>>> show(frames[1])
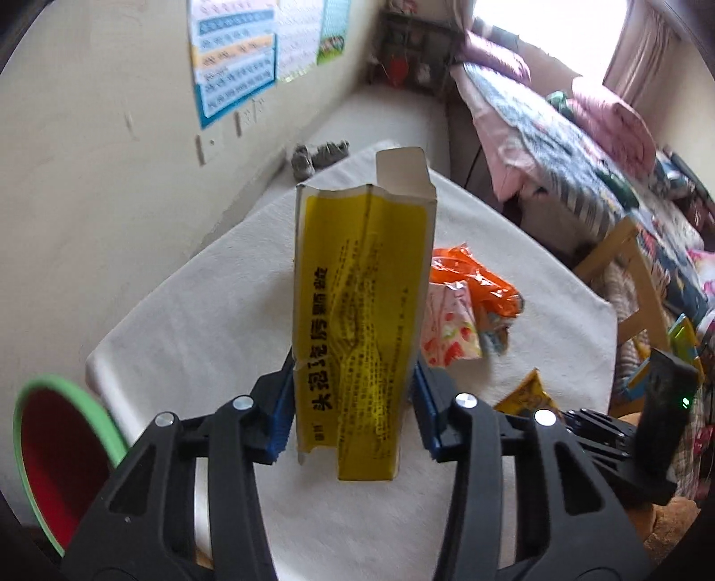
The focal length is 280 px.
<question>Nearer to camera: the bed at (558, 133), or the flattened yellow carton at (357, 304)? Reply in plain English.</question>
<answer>Going with the flattened yellow carton.</answer>
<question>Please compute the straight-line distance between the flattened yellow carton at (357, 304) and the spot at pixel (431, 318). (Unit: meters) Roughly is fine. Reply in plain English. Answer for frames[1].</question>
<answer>Looks like 0.16 m.</answer>
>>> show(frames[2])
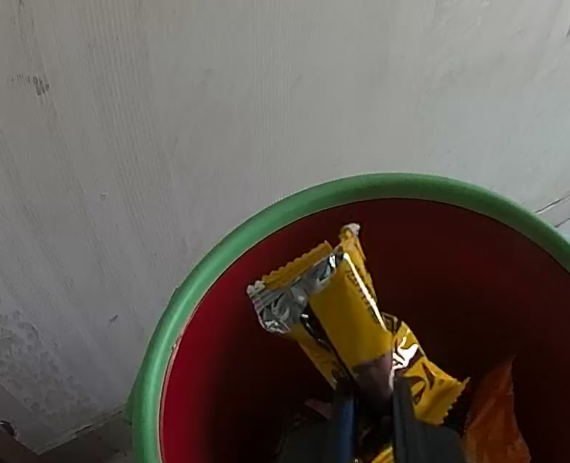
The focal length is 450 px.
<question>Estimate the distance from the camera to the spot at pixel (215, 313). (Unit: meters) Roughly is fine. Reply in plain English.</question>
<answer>That's 0.23 m.</answer>
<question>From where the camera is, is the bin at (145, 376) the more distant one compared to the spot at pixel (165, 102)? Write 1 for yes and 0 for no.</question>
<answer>0</answer>
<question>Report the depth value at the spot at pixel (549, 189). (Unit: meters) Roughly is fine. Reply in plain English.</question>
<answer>Approximately 0.77 m.</answer>
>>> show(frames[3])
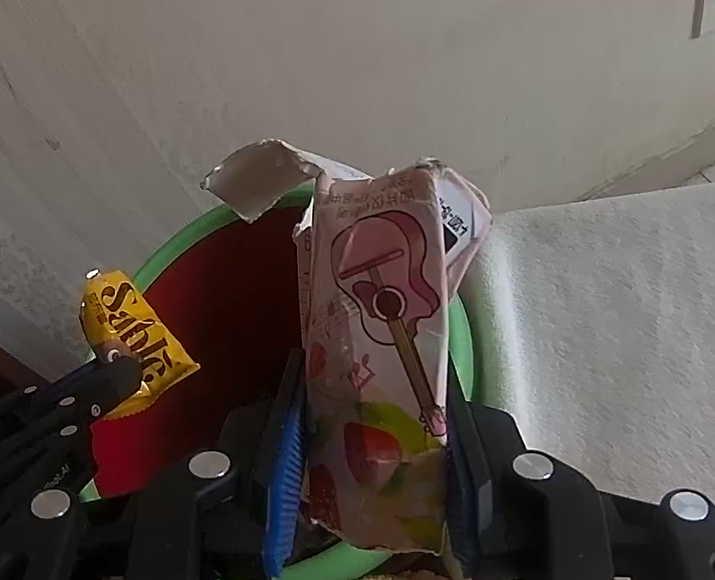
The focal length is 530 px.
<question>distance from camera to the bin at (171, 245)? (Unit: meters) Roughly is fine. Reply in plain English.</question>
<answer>The camera is 0.34 m from the bin at (171, 245).</answer>
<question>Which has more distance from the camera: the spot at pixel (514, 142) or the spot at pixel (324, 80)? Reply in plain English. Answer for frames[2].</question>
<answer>The spot at pixel (514, 142) sits farther back.</answer>
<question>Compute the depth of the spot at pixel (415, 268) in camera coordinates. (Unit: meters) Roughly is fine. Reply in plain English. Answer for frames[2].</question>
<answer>0.27 m, roughly.</answer>
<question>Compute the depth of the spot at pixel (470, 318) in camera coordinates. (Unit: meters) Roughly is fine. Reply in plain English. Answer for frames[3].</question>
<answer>It's roughly 0.27 m from the lens.</answer>
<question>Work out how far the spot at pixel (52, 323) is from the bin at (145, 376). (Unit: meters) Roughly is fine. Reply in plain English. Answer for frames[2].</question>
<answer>Roughly 0.28 m in a straight line.</answer>
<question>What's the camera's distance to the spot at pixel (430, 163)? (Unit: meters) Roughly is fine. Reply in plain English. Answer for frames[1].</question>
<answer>Estimated at 1.26 m.</answer>
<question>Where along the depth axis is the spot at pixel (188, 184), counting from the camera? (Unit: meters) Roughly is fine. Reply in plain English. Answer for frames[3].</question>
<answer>It's roughly 0.49 m from the lens.</answer>
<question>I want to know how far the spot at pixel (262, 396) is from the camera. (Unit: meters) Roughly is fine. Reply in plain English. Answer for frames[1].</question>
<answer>0.08 m or so.</answer>
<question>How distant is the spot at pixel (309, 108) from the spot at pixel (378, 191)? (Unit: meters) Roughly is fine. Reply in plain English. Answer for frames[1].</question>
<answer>Looks like 1.30 m.</answer>
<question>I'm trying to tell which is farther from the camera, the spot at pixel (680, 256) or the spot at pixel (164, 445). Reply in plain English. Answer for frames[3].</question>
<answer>The spot at pixel (164, 445) lies farther out.</answer>
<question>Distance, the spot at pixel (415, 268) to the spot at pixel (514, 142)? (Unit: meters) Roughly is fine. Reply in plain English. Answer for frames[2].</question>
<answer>0.44 m</answer>
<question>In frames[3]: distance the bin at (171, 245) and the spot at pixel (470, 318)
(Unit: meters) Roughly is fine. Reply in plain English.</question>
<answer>About 0.20 m apart.</answer>
